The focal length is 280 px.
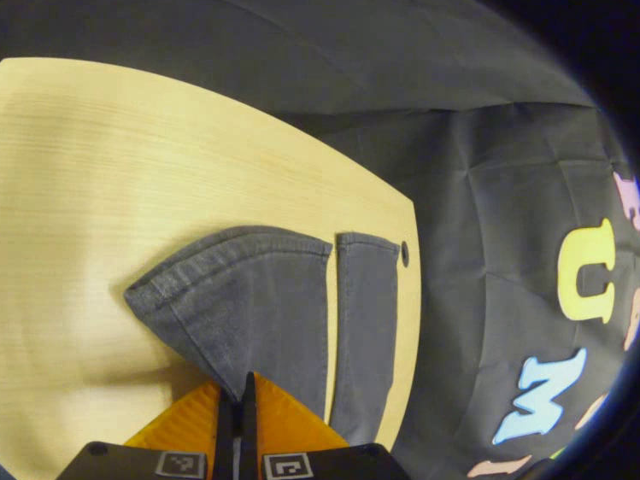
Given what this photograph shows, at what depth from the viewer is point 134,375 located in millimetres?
126

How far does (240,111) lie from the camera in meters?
0.232

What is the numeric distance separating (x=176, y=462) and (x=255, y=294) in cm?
16.7

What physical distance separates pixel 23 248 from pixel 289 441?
0.165m

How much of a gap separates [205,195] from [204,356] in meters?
0.137

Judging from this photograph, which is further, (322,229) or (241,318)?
(322,229)

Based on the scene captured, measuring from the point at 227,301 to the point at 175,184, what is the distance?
0.104 metres

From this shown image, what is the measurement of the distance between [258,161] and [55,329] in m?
0.230

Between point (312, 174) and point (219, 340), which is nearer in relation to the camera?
point (219, 340)

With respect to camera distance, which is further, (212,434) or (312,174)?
(312,174)

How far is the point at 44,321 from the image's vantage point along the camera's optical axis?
8.0 centimetres

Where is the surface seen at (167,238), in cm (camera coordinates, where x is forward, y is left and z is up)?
(16.7, 10.4, 0.3)

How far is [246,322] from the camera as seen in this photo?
0.195 metres

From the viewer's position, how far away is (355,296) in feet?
1.193

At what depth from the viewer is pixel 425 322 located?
0.893m

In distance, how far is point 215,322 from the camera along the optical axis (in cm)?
16.9

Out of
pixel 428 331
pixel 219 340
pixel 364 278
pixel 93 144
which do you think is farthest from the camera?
pixel 428 331

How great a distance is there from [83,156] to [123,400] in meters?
0.179

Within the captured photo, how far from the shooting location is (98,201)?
0.390 feet

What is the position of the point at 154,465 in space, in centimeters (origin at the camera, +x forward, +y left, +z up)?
(3.9, 3.8, -7.0)

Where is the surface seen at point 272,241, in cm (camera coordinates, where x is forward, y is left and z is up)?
(23.5, 4.1, -0.1)

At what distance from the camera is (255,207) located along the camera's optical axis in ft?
0.790

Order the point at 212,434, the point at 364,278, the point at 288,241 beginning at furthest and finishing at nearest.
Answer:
the point at 364,278
the point at 288,241
the point at 212,434
